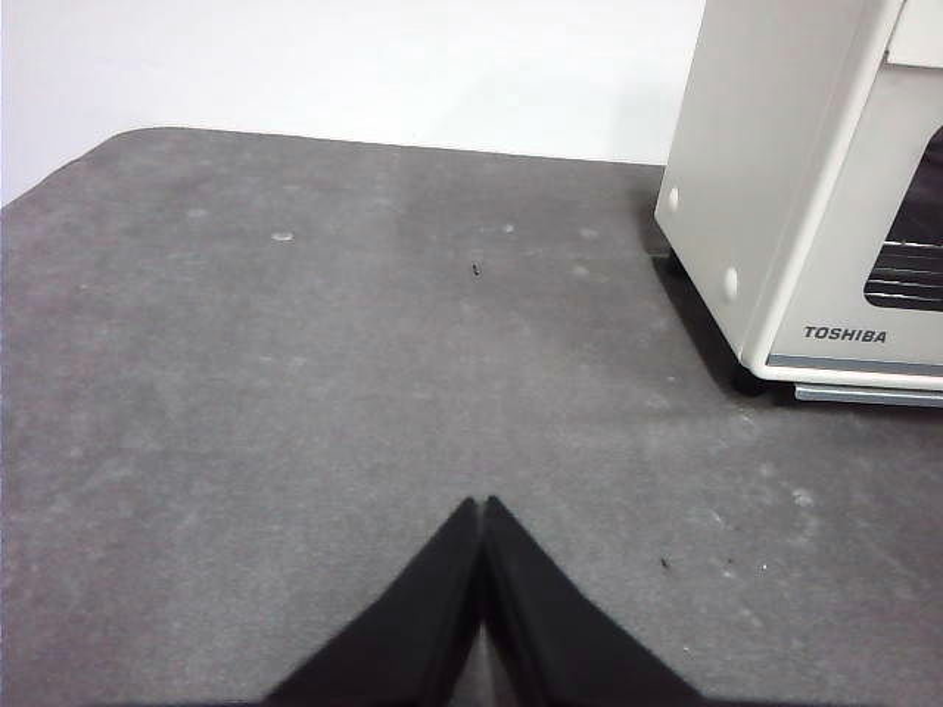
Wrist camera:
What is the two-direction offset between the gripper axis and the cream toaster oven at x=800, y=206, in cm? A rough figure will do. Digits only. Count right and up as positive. [14, 3]
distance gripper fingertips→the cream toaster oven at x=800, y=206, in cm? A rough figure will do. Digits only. 24
